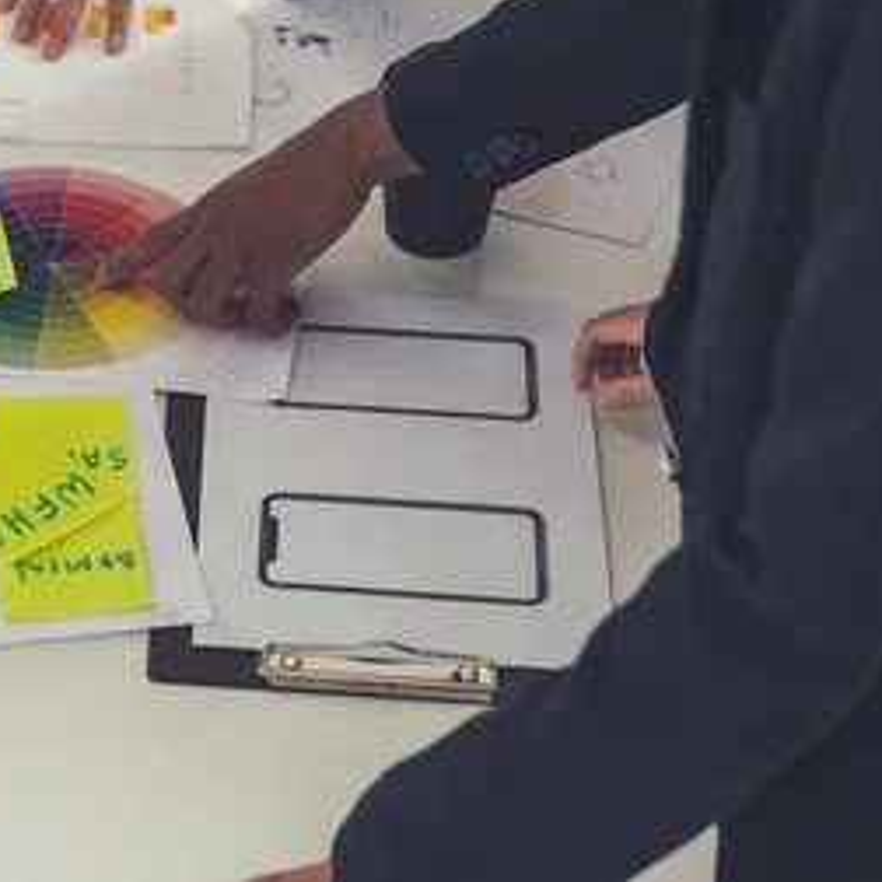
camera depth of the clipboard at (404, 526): 1.38 metres
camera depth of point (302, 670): 1.30 metres
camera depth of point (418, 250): 1.53 metres
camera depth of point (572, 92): 1.42 metres
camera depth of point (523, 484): 1.41 metres
